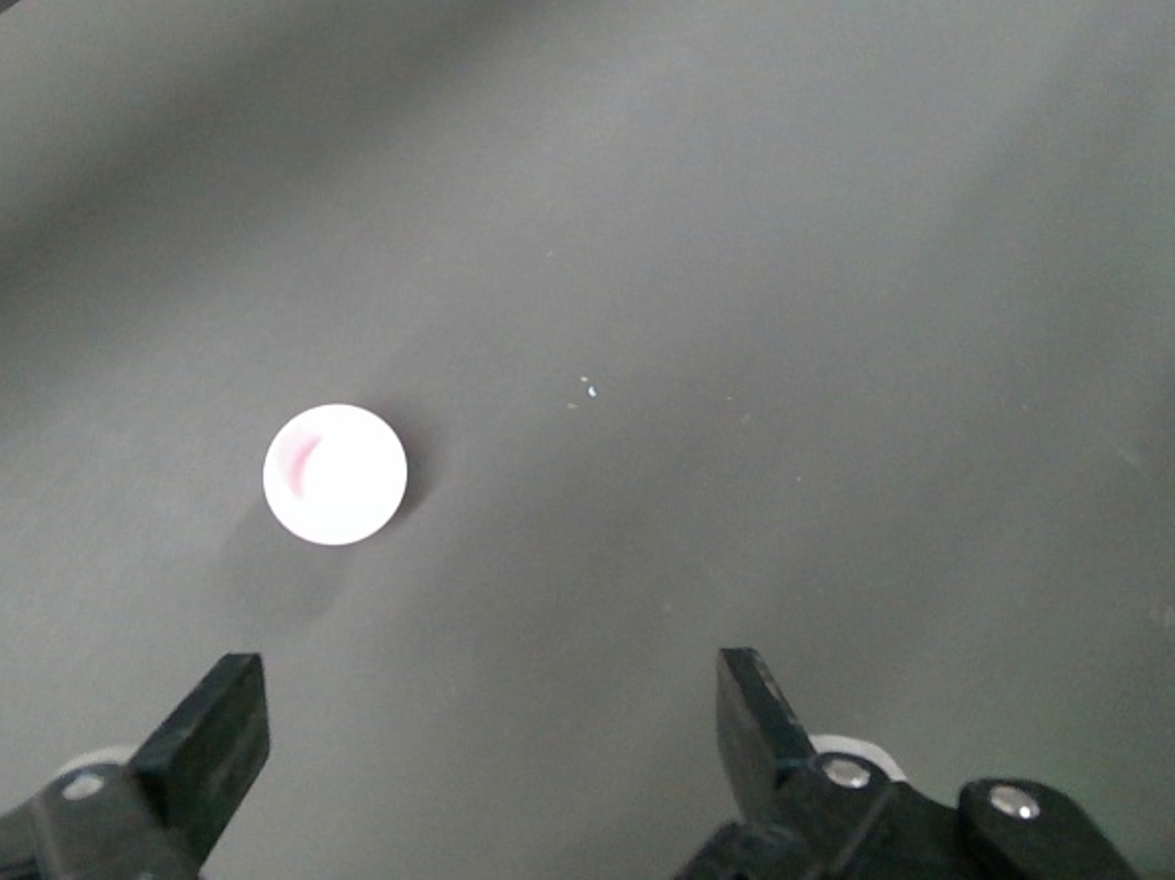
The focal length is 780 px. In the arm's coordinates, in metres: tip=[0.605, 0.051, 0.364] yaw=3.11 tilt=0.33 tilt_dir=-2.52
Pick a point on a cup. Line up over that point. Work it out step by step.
Cup: pixel (336, 475)
Spot straight below the gripper: (386, 564)
Offset right in the image ≈ -0.033 m
Offset up in the image ≈ 0.058 m
Image right, in the arm's axes = (cos(yaw), sin(yaw)) = (cos(3.11), sin(3.11)) = (-1.000, 0.032)
Image up, in the arm's axes = (-sin(yaw), cos(yaw)) = (-0.032, -1.000)
Move = offset right * image right + offset up * image up = -0.033 * (-1.000, 0.032) + 0.058 * (-0.032, -1.000) = (0.031, -0.059) m
Goal = tip + move = (0.605, 0.051) + (0.031, -0.059) = (0.636, -0.008) m
Length of the move = sqrt(0.031^2 + (-0.059)^2) = 0.067 m
Lined up to begin with (within 0.02 m)? 0.067 >= 0.02, so no
